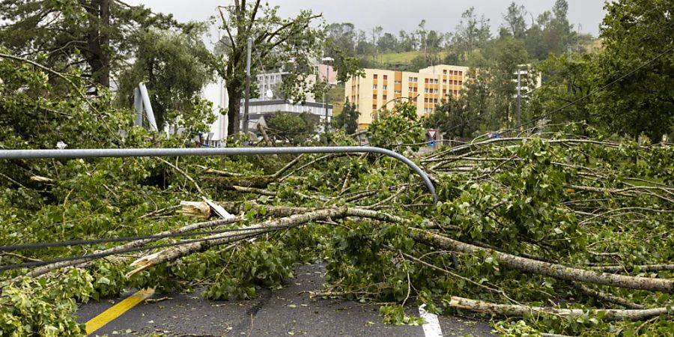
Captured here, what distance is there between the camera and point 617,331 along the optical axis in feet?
15.3

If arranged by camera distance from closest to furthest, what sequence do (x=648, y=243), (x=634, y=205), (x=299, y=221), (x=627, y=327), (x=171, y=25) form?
(x=627, y=327) → (x=299, y=221) → (x=648, y=243) → (x=634, y=205) → (x=171, y=25)

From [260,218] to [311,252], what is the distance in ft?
3.40

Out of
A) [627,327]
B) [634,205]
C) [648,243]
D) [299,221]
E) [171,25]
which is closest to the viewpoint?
[627,327]

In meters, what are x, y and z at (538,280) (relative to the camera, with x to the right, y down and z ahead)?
(1.65, 0.92, 5.96)

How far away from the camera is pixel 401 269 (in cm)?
587

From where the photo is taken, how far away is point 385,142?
30.2 ft

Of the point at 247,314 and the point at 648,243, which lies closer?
the point at 247,314

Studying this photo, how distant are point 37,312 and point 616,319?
3601 millimetres

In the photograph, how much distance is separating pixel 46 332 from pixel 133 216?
144 inches

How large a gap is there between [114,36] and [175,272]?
84.5 feet

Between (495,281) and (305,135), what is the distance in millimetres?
20874

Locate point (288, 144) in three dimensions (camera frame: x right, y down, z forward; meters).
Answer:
(-1.26, -0.61, 18.89)

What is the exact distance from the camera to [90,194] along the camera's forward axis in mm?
7438

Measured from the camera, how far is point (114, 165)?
8.01 metres

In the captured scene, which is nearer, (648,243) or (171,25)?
(648,243)

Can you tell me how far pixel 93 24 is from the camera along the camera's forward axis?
90.4 feet

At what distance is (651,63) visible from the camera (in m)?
28.3

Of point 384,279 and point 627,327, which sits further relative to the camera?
point 384,279

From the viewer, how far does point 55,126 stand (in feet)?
30.2

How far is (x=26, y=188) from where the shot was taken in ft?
27.5

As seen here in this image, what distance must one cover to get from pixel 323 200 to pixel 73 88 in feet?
13.9

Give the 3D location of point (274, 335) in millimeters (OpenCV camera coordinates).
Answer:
(-409, 1095, 4750)
